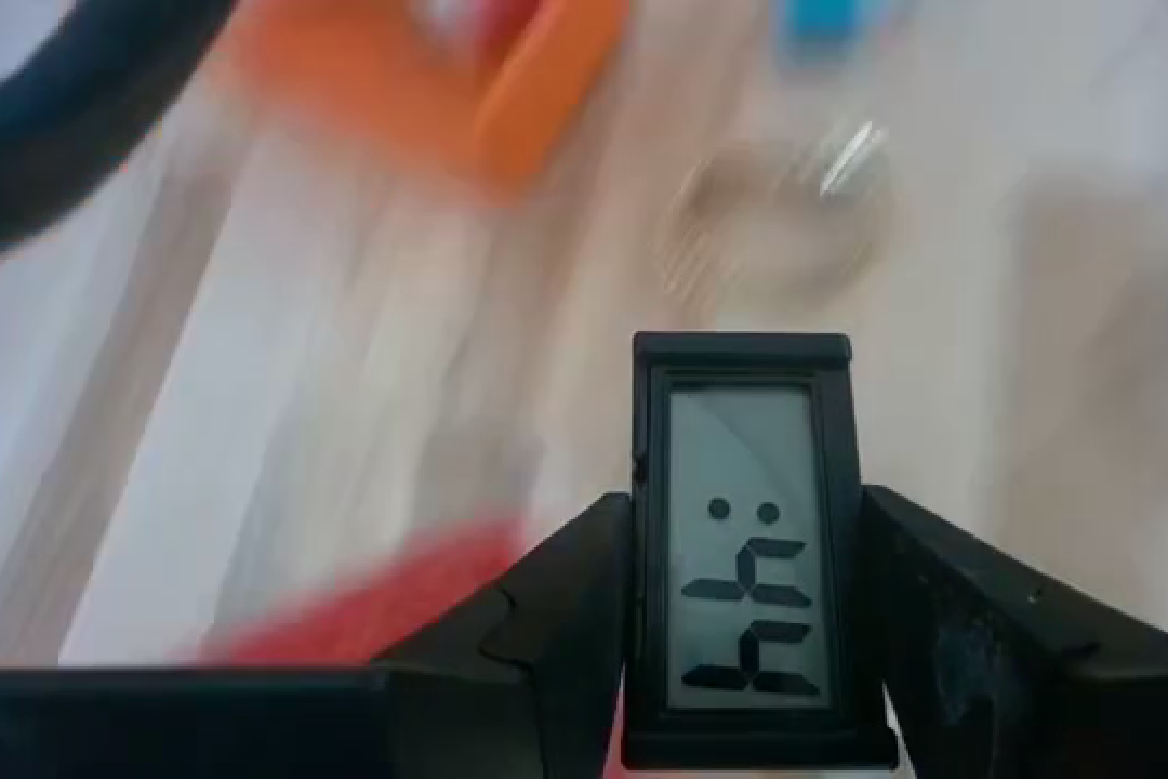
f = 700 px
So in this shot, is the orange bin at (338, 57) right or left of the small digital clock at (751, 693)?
Left.
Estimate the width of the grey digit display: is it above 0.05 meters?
No.
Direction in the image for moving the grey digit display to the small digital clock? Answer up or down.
Down.
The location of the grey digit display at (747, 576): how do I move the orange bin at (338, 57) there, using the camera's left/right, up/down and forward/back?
Right: 0.139 meters; down: 0.153 meters; back: 0.160 meters.
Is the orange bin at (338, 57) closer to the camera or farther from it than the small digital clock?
Farther.
